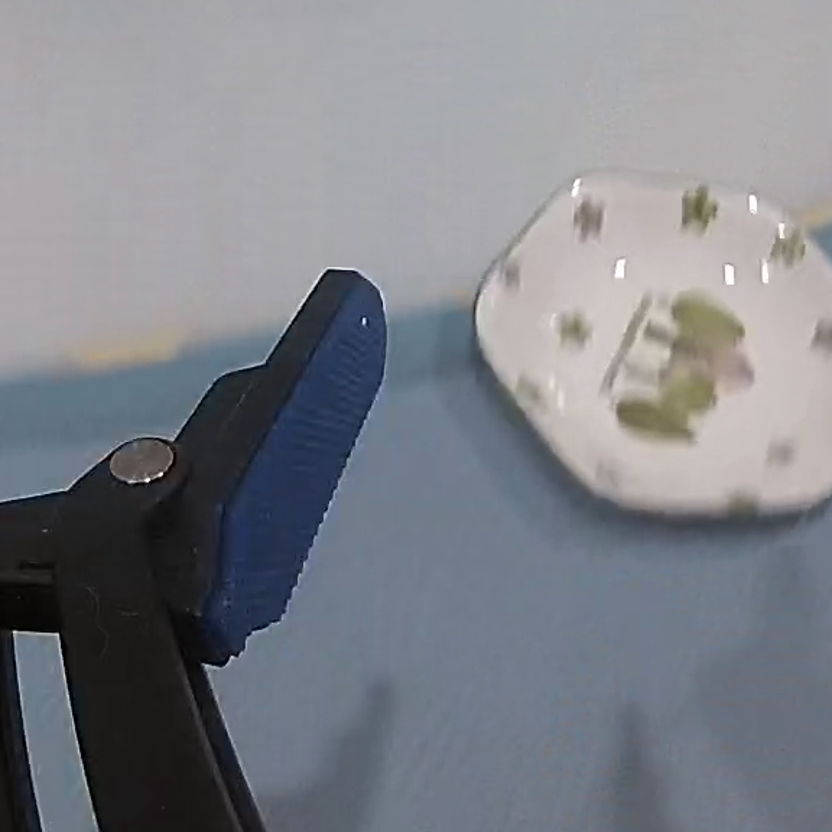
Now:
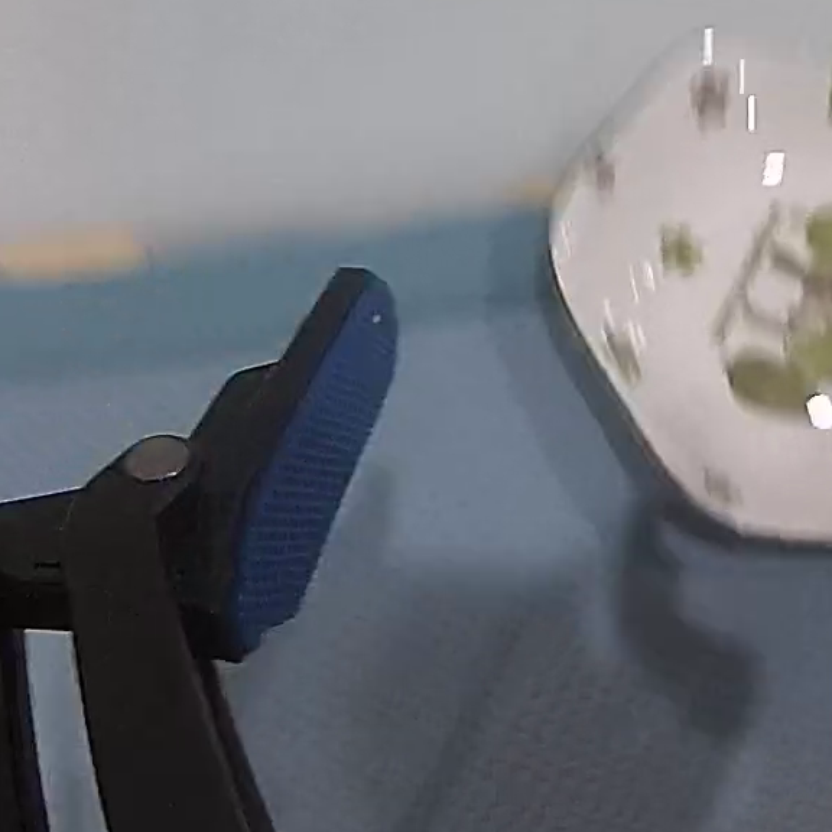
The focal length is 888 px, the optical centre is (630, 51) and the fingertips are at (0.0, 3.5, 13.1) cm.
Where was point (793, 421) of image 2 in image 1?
[668, 439]
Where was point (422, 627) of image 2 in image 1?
[388, 620]
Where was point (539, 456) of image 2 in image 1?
[478, 473]
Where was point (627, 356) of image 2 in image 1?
[539, 397]
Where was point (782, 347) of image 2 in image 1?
[656, 391]
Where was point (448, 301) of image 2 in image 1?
[404, 372]
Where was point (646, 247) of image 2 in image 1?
[547, 327]
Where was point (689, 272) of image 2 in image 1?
[582, 343]
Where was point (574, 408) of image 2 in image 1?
[502, 439]
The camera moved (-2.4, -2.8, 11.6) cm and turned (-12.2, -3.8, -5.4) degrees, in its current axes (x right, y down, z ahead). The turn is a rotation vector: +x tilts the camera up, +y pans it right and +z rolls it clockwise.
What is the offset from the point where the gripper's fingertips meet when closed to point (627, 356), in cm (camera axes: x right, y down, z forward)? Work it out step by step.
Match in image 1: (539, 397)
Lens distortion: large, but it has little effect on this depth
Corrected for the turn = (539, 397) rotated by (12.2, 3.8, 5.4) degrees = (580, 185)
Shift in y = 185 - 356 = -171 px
Pixels from centre = 185 - 51 = 134 px
Depth = (focal length × move down - pixels from centre × move ahead) / shift = (888 × (-2.8) - 134 × 11.6) / (-171) = (-2486.4 - 1554.4) / (-171) = -4040.8 / (-171) = 23.6 cm
Right of the camera ≈ -0.1 cm
Down from the camera ≈ 8.5 cm
From the fingertips = (right, down, depth) - fingertips = (-0.1, 8.5, 23.6) - (0.0, 3.5, 13.1) = (-0.1, 5.0, 10.5) cm
Would the fingertips close on that exact spot? no
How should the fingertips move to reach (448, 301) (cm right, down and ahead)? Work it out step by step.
Match in image 1: (404, 372)
Lens distortion: too large to triangulate
Estimated depth ≈ 26.4 cm
Right of the camera ≈ -5.7 cm
Down from the camera ≈ 7.8 cm
From the fingertips = (right, down, depth) - fingertips = (-5.7, 7.8, 26.4) - (0.0, 3.5, 13.1) = (-5.7, 4.3, 13.3) cm
Would the fingertips close on that exact spot? no
